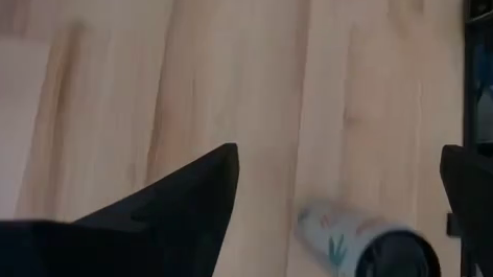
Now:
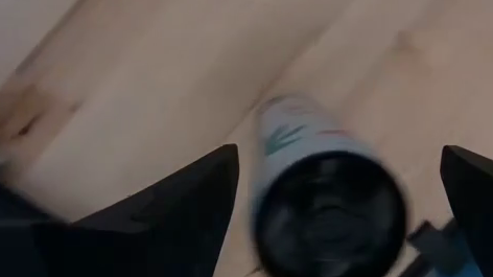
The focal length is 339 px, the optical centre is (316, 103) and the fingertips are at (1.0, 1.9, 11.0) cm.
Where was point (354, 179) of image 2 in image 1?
[392, 249]
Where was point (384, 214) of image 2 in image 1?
[426, 269]
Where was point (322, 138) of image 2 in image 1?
[361, 237]
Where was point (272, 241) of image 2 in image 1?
out of view
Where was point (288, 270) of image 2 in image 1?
out of view
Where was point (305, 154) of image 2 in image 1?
[358, 253]
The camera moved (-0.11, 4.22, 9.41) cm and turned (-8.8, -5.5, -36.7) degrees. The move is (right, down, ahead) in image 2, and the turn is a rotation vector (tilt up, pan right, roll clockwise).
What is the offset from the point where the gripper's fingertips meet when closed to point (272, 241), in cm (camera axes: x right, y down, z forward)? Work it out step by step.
Same point in image 1: out of view, so can't triangulate
Estimated depth ≈ 11.8 cm
Right of the camera = (x - centre x) · depth / focal length = (272 - 316) · 11.8 / 339 = -1.5 cm
Down from the camera = (y - centre y) · depth / focal length = (241 - 103) · 11.8 / 339 = 4.8 cm
From the fingertips = (right, down, depth) - fingertips = (-1.5, 4.8, 11.8) - (1.0, 1.9, 11.0) = (-2.5, 2.9, 0.8) cm
Would the fingertips close on that exact spot? no
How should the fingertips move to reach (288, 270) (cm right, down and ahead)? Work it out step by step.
Same point in image 1: out of view, so can't triangulate
Estimated depth ≈ 11.9 cm
Right of the camera = (x - centre x) · depth / focal length = (288 - 316) · 11.9 / 339 = -1.0 cm
Down from the camera = (y - centre y) · depth / focal length = (270 - 103) · 11.9 / 339 = 5.9 cm
From the fingertips = (right, down, depth) - fingertips = (-1.0, 5.9, 11.9) - (1.0, 1.9, 11.0) = (-2.0, 4.0, 0.9) cm
Would the fingertips close on that exact spot? no
